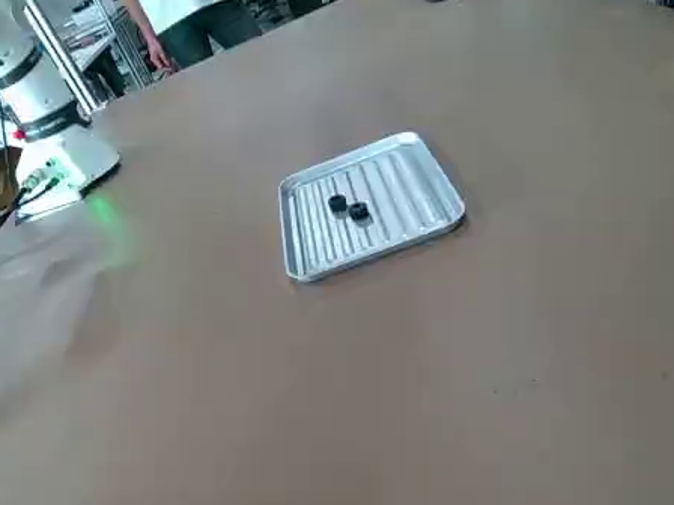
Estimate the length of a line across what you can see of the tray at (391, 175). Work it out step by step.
Real span ≈ 19.9 cm
Edges: (282, 237), (444, 174)
Span in pixels = √((444 - 282)² + (237 - 174)²) = 174 px
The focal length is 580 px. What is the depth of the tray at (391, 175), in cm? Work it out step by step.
Distance = focal length × real span / span in pixels = 580 × 19.9 / 174 = 66.3 cm
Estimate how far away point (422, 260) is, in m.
0.574
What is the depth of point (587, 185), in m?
0.569
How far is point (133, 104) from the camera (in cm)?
158.2
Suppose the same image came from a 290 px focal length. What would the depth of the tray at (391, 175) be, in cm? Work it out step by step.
Distance = focal length × real span / span in pixels = 290 × 19.9 / 174 = 33.2 cm
